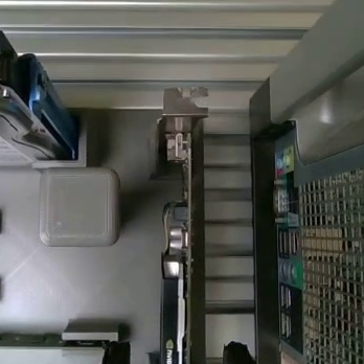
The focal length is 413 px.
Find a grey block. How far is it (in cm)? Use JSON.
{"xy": [80, 207], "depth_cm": 14.8}
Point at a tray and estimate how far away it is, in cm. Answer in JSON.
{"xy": [20, 295], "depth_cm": 28.4}
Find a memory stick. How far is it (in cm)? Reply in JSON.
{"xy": [10, 338], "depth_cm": 27.1}
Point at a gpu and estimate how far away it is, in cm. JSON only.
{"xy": [176, 291], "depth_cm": 21.1}
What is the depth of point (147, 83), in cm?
30.2
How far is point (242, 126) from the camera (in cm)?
29.8
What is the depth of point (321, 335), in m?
0.211
